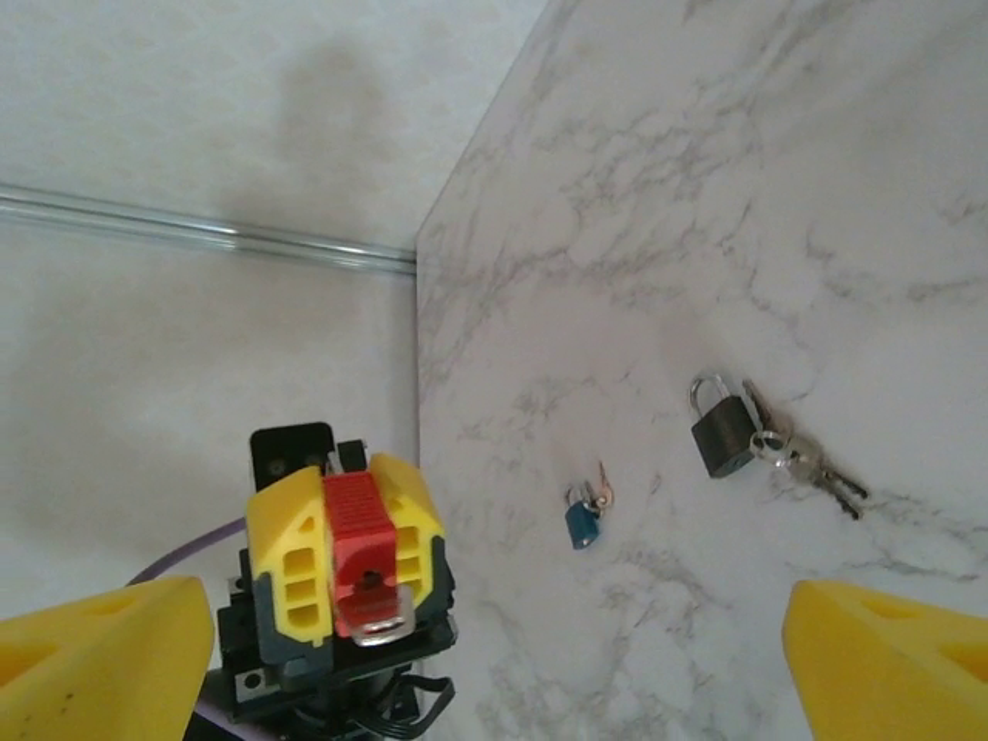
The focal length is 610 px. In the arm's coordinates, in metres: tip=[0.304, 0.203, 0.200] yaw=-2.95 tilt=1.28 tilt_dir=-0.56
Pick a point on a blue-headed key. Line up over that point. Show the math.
Blue-headed key: at (585, 517)
Going straight down, the gripper lands: right of the picture
Offset right in the picture ≈ -0.262 m
Offset up in the picture ≈ 0.031 m
Picture right, in the arm's axes = (cos(yaw), sin(yaw)) = (cos(-2.95), sin(-2.95)) = (-0.982, -0.190)
Picture up, in the arm's axes = (-sin(yaw), cos(yaw)) = (0.190, -0.982)
Move = offset right × picture right + offset up × picture up = -0.262 × (-0.982, -0.190) + 0.031 × (0.190, -0.982) = (0.263, 0.019) m
New position = tip + move = (0.304, 0.203) + (0.263, 0.019) = (0.567, 0.222) m
Distance to move = √(0.263² + 0.019²) = 0.264 m
Lined up before the move (within 0.02 m)? 0.264 ≥ 0.02, so no
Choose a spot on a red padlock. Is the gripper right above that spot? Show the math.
Red padlock: at (358, 533)
Going straight down, the gripper lands: right of the picture
Offset right in the picture ≈ -0.110 m
Offset up in the picture ≈ 0.014 m
Picture right, in the arm's axes = (cos(yaw), sin(yaw)) = (cos(-2.95), sin(-2.95)) = (-0.982, -0.190)
Picture up, in the arm's axes = (-sin(yaw), cos(yaw)) = (0.190, -0.982)
Move = offset right × picture right + offset up × picture up = -0.110 × (-0.982, -0.190) + 0.014 × (0.190, -0.982) = (0.111, 0.007) m
New position = tip + move = (0.304, 0.203) + (0.111, 0.007) = (0.415, 0.210) m
Distance to move = √(0.111² + 0.007²) = 0.111 m
Lined up (within 0.02 m)? 0.111 ≥ 0.02, so no
